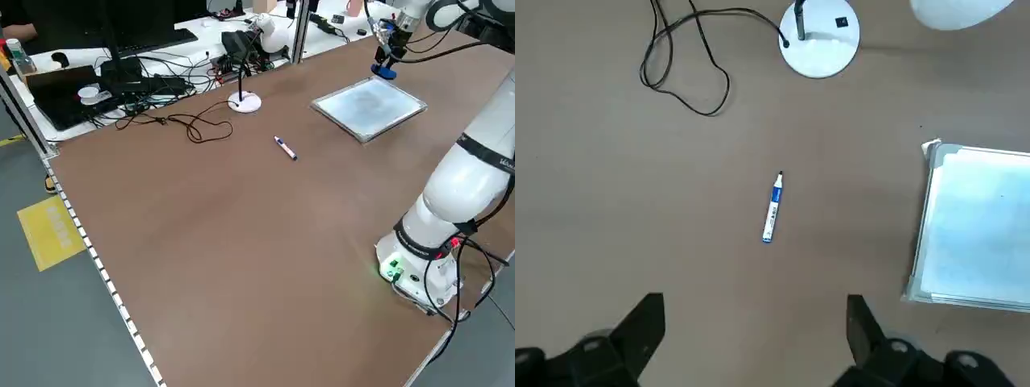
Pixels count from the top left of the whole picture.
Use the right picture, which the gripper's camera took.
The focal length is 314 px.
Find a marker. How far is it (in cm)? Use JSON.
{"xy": [773, 209], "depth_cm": 57.7}
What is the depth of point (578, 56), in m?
0.567
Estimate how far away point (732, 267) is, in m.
0.604
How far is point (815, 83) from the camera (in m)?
0.557
